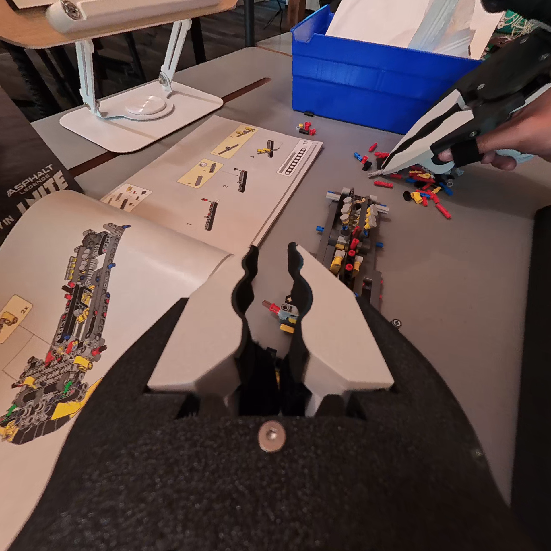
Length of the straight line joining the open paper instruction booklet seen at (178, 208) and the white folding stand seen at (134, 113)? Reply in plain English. Looks like 9.5 inches.
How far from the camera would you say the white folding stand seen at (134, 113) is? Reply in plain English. Approximately 14.5 inches.
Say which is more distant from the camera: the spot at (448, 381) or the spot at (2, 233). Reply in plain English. That's the spot at (2, 233).
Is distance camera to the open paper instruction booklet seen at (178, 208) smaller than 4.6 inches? No.
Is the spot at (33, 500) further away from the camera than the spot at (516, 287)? No.
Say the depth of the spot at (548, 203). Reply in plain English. Close to 11.9 inches.
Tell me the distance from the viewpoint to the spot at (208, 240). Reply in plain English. 9.4 inches or so.
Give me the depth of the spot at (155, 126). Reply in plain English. The depth is 14.2 inches.
